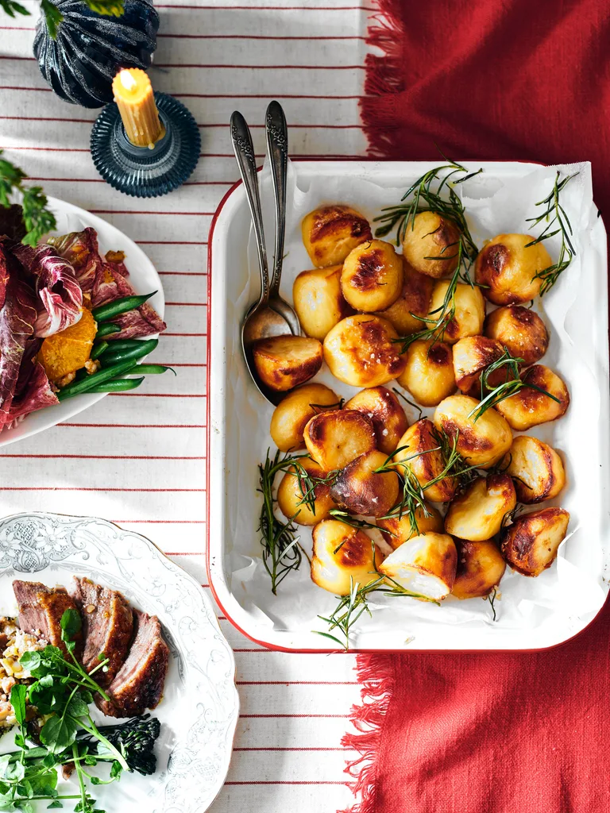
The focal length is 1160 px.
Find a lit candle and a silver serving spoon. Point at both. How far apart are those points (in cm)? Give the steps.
Lit candle: pixel (137, 107), depth ≈ 88.2 cm
Silver serving spoon: pixel (263, 307), depth ≈ 95.0 cm
Gap across the image ≈ 17.3 cm
Depth gap = 95.0 - 88.2 = 6.8 cm
Distance = sqrt(gap across the image^2 + depth gap^2) = sqrt(17.3^2 + 6.8^2) = 18.6 cm
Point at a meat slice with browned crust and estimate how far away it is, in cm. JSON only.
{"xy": [103, 627], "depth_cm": 96.4}
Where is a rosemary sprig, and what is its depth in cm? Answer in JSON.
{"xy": [550, 232], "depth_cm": 95.0}
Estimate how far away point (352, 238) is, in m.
0.937
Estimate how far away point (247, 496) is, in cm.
95.9
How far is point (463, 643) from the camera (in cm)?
92.3
